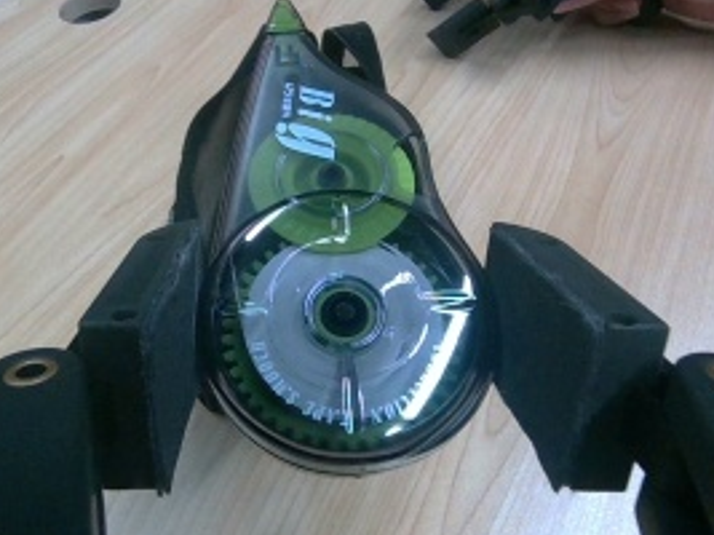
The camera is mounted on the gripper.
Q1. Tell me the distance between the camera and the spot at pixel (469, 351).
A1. Approximately 0.10 metres.

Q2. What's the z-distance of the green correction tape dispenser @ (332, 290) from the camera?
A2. Approximately 0.10 metres.

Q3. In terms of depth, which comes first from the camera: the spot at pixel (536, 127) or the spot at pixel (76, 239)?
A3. The spot at pixel (76, 239).

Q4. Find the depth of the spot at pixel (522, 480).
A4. Approximately 0.24 metres.

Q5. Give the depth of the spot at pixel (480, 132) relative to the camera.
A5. Approximately 0.35 metres.

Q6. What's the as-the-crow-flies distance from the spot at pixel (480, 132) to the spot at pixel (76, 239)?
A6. Approximately 0.24 metres.

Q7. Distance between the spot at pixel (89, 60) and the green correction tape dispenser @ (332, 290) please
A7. Approximately 0.38 metres.

